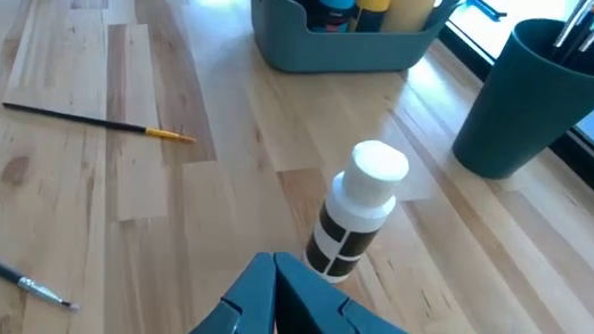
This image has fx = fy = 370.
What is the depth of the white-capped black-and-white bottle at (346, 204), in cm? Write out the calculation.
True size: about 3.3 cm
Edge pixels: (327, 192), (381, 227)
Apparent size = sqrt((381 - 327)^2 + (227 - 192)^2) = 64 px
Distance from the camera = focal length * true size / apparent size = 370 * 3.3 / 64 = 19.1 cm
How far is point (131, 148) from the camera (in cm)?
30.3
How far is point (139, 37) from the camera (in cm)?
41.1
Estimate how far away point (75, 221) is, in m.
0.254
